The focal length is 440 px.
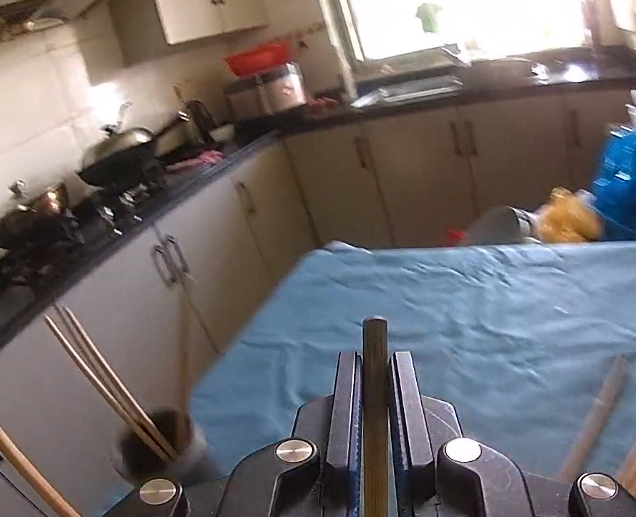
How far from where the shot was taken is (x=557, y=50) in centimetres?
154.3

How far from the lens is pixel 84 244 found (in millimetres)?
1134

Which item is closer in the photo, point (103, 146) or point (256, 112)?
point (103, 146)

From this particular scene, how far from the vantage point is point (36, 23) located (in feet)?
4.011

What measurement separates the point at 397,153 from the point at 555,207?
0.840 meters

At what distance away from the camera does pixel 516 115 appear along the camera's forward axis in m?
1.316

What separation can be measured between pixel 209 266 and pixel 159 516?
4.575 ft

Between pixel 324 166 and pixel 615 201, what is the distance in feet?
4.062

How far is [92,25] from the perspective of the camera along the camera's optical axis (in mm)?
1497

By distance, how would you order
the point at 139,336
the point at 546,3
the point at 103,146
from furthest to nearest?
1. the point at 546,3
2. the point at 103,146
3. the point at 139,336

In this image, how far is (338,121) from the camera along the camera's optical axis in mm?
1634

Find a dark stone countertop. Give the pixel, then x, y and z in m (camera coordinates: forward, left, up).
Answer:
[490,92], at (1.316, -0.569, 0.558)

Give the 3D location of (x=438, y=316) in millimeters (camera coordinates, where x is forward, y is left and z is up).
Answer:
(524, -147, -72)

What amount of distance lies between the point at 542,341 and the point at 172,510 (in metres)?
0.454

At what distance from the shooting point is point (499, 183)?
1473mm

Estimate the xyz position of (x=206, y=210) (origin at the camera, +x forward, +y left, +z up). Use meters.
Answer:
(1.406, 0.367, 0.156)

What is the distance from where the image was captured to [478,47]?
70.21 inches

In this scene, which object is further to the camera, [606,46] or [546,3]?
[546,3]
